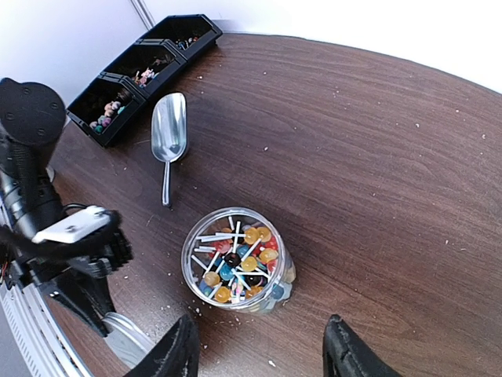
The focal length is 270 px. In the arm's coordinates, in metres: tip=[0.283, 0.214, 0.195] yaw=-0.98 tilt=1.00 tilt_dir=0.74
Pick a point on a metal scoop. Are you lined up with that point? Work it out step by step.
Metal scoop: at (169, 111)
Where the gripper would land if lowered vertically: (302, 333)
Offset right in the picture ≈ -0.164 m
Offset up in the picture ≈ 0.301 m
Picture right, in the arm's axes = (cos(yaw), sin(yaw)) = (cos(-0.98), sin(-0.98)) = (0.557, -0.830)
Picture up, in the arm's axes = (-sin(yaw), cos(yaw)) = (0.830, 0.557)
Move = offset right × picture right + offset up × picture up = -0.164 × (0.557, -0.830) + 0.301 × (0.830, 0.557) = (0.158, 0.304) m
New position = tip + move = (0.283, 0.214) + (0.158, 0.304) = (0.441, 0.518) m
Distance to move = √(0.158² + 0.304²) = 0.343 m
Lined up (within 0.02 m)? 0.343 ≥ 0.02, so no
